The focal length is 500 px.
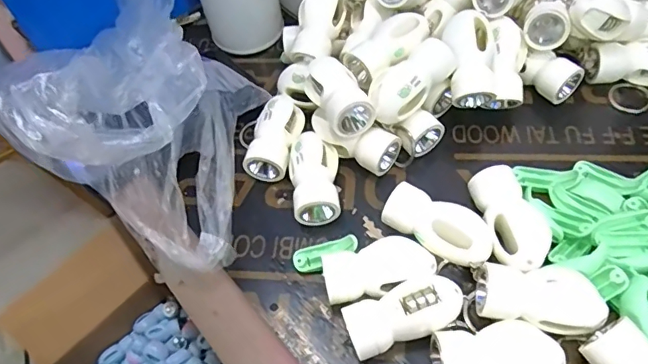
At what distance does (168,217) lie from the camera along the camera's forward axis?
0.30m

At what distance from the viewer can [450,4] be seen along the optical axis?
0.37 m

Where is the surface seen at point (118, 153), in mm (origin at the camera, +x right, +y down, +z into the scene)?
(-81, -11, 194)

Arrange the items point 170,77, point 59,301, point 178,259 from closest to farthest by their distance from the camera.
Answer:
point 170,77 → point 178,259 → point 59,301

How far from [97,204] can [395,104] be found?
1.06 metres

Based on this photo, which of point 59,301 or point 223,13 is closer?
point 223,13

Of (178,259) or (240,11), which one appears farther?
(240,11)

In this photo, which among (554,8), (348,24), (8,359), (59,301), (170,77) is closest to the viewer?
(170,77)

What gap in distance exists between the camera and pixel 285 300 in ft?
1.01

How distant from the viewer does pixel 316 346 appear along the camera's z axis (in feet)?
0.95

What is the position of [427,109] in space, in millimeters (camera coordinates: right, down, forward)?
(73, -52, 354)

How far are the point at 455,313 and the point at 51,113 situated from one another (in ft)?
0.72

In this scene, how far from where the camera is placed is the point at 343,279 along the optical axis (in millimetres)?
290

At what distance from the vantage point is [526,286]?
0.28 metres

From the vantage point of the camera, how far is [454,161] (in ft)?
1.16

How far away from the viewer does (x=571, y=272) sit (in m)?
0.28

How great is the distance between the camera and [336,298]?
287mm

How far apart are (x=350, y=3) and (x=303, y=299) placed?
0.23m

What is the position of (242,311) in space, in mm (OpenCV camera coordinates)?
(-49, 78, 297)

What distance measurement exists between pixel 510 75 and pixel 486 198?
0.333 feet

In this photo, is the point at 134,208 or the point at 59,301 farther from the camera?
the point at 59,301

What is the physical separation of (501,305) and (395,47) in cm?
18.2

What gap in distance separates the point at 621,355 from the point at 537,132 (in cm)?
16.6
